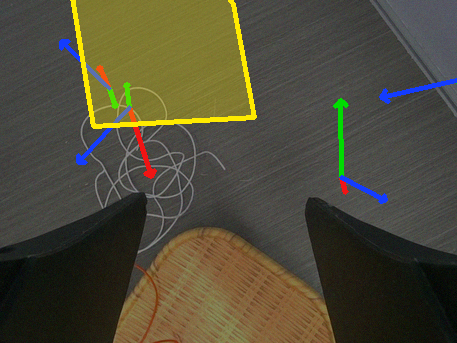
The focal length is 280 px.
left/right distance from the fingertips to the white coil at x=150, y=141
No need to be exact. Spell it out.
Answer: left by eight centimetres
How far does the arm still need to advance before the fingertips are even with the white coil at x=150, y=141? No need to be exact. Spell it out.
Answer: fourteen centimetres
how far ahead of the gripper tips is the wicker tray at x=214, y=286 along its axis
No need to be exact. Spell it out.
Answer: one centimetre
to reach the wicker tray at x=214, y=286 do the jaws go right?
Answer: no
